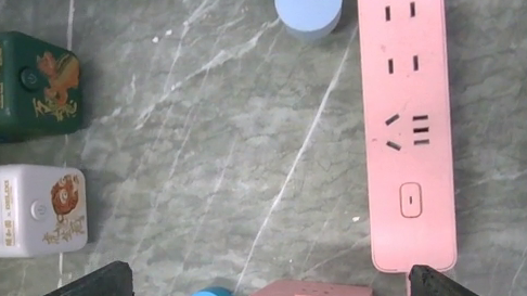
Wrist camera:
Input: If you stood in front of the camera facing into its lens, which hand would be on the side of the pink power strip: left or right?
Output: Left
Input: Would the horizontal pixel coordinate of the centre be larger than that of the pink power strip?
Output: No
